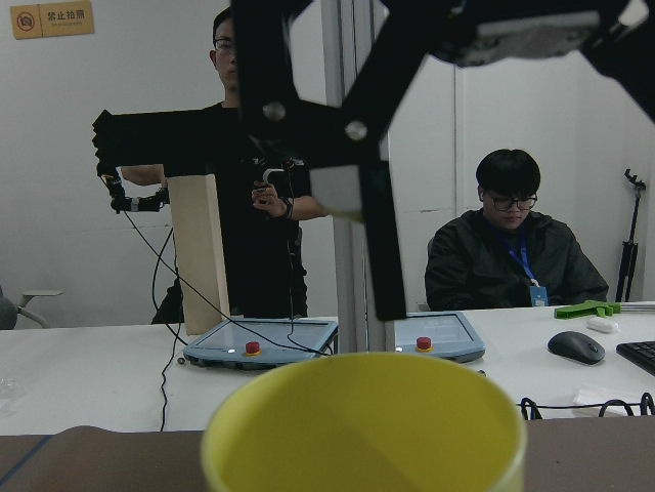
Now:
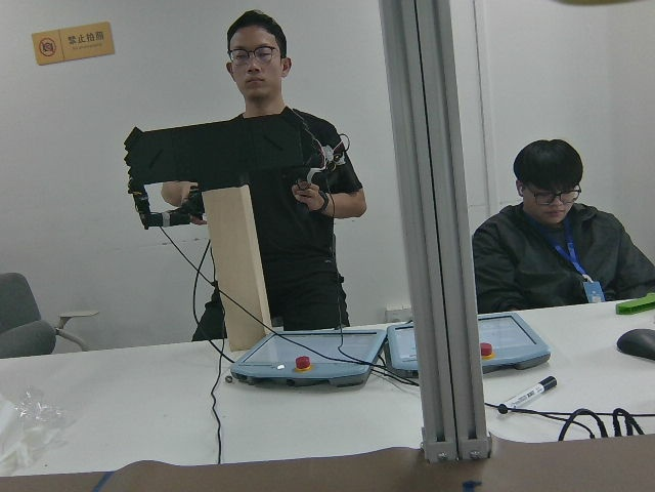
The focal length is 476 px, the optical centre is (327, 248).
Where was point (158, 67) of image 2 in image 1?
[137, 50]
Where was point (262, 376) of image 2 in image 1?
[212, 359]
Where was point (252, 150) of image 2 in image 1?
[217, 140]
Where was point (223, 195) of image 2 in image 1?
[188, 182]
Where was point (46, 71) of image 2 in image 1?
[23, 45]
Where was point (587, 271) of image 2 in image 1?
[536, 276]
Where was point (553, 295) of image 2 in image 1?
[501, 297]
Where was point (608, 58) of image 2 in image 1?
[576, 75]
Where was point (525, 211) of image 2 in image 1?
[484, 216]
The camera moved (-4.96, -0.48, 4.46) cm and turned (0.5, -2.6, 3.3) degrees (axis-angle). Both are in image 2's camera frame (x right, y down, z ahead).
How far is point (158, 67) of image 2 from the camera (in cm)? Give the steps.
Match in image 1: (137, 50)
Lens distortion: small
With the camera's turn undone = (137, 50) rotated by (-0.5, 2.6, -3.3) degrees = (152, 69)
Disparity in x = 152 - 158 = -6 px, too small to triangulate
Estimated depth: about 231.8 cm
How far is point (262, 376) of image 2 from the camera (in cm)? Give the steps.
Match in image 1: (212, 359)
Lens distortion: small
With the camera's turn undone = (212, 359) rotated by (-0.5, 2.6, -3.3) degrees = (241, 368)
Disparity in x = 241 - 262 = -21 px
Pixels from centre = 241 - 327 = -86 px
Depth = (focal length * move right - pixels from centre * move ahead) / disparity = (476 * (-4.96) - (-86) * 4.46) / (-21) = (-2360.96 - (-383.56)) / (-21) = -1977.4 / (-21) = 94.2 cm
